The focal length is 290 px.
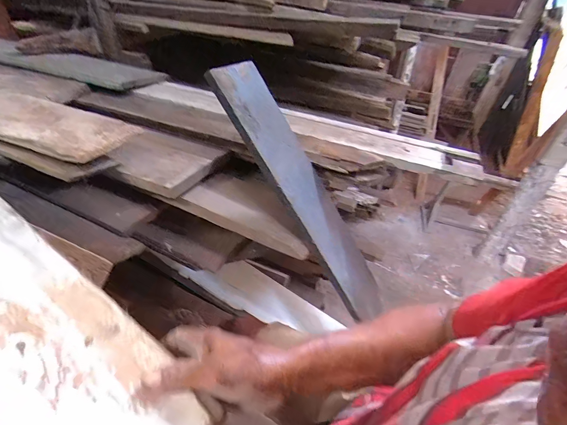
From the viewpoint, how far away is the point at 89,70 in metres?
1.26

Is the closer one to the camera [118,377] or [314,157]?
[118,377]

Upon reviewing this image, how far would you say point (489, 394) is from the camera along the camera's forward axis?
0.17 m

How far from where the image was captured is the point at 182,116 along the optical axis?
93.0 centimetres

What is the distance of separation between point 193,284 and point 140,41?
118.9 cm

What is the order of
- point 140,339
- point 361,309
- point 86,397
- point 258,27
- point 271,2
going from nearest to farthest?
point 86,397 → point 140,339 → point 361,309 → point 271,2 → point 258,27

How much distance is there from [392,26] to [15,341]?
1201 mm

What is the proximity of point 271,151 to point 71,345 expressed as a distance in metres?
0.50

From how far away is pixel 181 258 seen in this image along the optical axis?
3.270ft

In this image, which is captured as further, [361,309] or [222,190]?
[222,190]

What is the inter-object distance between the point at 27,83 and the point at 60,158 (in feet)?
2.00

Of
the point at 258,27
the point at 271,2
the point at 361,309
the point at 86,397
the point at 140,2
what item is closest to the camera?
the point at 86,397

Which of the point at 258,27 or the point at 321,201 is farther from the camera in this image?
the point at 258,27

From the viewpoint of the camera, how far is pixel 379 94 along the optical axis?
5.829ft

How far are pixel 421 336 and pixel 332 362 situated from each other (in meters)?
0.12

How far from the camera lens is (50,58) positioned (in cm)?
124.2

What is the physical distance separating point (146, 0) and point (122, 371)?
1.56 meters

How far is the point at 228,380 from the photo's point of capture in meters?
0.26

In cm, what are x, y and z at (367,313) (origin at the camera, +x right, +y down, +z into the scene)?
(21.9, 26.3, 76.6)

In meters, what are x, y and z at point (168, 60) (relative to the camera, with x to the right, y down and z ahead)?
(-0.589, -0.779, 1.500)

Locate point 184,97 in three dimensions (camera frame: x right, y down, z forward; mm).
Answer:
(-382, -448, 1137)

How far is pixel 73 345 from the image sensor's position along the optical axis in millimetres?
298

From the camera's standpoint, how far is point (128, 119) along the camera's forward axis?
0.95 meters
